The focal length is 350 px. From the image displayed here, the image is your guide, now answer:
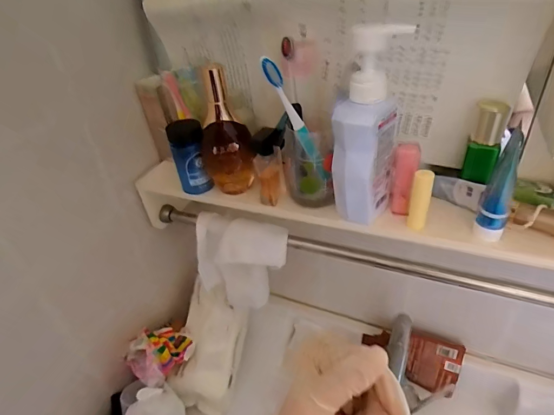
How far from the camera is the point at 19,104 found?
270 millimetres

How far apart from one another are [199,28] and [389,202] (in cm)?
33.6

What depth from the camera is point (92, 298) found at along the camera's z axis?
1.844 ft

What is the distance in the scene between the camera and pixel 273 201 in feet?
1.516

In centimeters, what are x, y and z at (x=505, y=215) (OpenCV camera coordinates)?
(22.4, 0.8, 34.7)

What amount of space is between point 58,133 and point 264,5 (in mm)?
263

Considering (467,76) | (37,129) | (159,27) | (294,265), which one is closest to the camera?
(37,129)

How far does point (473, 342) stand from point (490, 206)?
1.164 feet

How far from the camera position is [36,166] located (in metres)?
0.325

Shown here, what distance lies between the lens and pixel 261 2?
40.4cm

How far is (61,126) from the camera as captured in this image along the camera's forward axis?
0.358 meters

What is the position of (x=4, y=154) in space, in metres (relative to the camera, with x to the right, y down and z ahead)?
(-0.203, -0.040, 0.263)

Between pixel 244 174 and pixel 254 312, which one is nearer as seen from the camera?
pixel 244 174

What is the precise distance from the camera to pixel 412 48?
1.266 ft

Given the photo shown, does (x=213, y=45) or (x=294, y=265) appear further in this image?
(x=294, y=265)

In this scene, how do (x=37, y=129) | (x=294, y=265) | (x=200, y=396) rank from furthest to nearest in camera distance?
(x=294, y=265) → (x=200, y=396) → (x=37, y=129)

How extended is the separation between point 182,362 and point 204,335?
55 millimetres

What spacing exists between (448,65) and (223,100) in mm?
253

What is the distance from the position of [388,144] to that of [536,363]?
1.529 ft

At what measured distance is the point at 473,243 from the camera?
1.251ft

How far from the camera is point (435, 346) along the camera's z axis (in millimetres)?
602

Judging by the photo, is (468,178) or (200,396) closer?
(468,178)

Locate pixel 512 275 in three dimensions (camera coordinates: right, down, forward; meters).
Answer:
(0.333, 0.096, 0.500)
